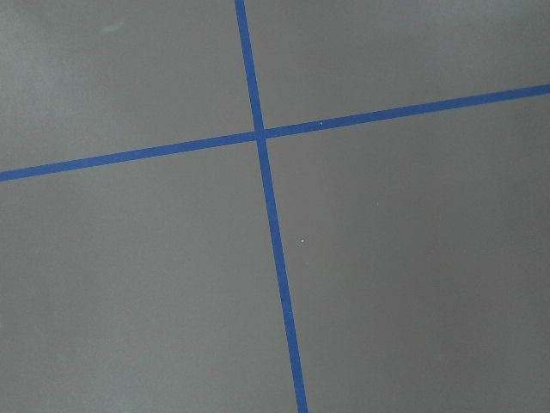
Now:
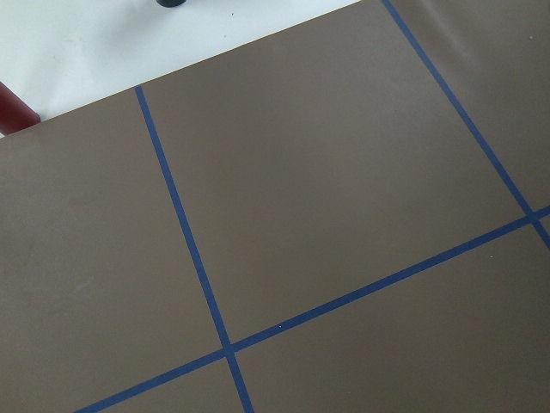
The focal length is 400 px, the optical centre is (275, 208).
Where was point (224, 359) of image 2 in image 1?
[254, 142]
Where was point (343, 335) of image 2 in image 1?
[387, 148]
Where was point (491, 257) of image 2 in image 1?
out of view
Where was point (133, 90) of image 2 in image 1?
out of view
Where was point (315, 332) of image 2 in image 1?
[358, 138]
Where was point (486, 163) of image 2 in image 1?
out of view
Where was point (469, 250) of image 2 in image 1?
out of view
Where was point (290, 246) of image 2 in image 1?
[354, 39]
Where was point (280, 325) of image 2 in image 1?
[322, 122]
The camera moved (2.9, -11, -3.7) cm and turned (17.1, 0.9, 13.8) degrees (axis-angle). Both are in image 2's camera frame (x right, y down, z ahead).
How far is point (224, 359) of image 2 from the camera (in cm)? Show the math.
Same point in image 1: (254, 142)
Lens distortion: small
Corrected for the turn = (254, 142) rotated by (-17.1, -0.9, -13.8) degrees = (247, 269)
Parallax in y = 269 - 359 = -90 px
Pixels from centre = 269 - 208 = 61 px
Depth = (focal length * move down - pixels from centre * move ahead) / parallax = (400 * (-11) - 61 * (-3.7)) / (-90) = (-4400 - (-225.7)) / (-90) = -4174.3 / (-90) = 46.4 cm
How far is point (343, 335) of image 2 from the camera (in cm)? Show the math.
Same point in image 1: (387, 148)
Lens distortion: small
Corrected for the turn = (387, 148) rotated by (-17.1, -0.9, -13.8) degrees = (376, 243)
Parallax in y = 243 - 335 = -92 px
Pixels from centre = 243 - 208 = 35 px
Depth = (focal length * move down - pixels from centre * move ahead) / parallax = (400 * (-11) - 35 * (-3.7)) / (-92) = (-4400 - (-129.5)) / (-92) = -4270.5 / (-92) = 46.4 cm
